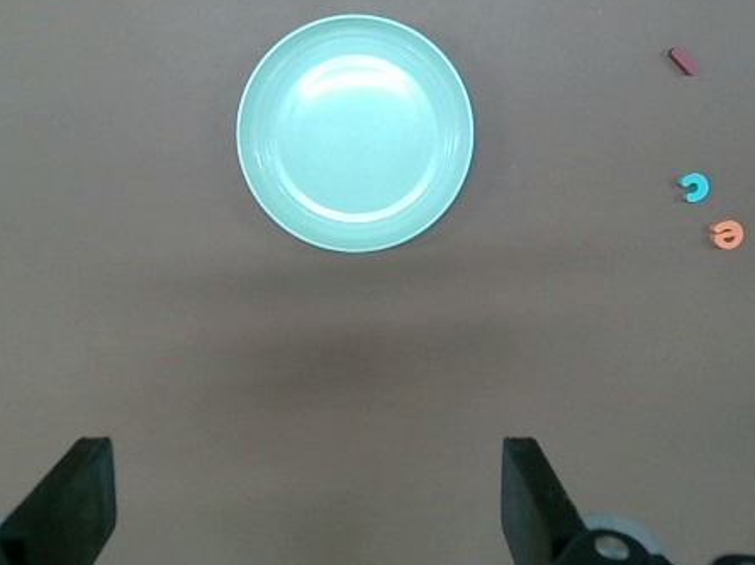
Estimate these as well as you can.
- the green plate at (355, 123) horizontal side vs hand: Right.
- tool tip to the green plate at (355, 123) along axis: 0.409 m.
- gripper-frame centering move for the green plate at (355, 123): 0.013 m to the right and 0.095 m up.
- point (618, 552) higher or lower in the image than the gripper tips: Lower.
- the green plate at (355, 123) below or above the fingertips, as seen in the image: Above.
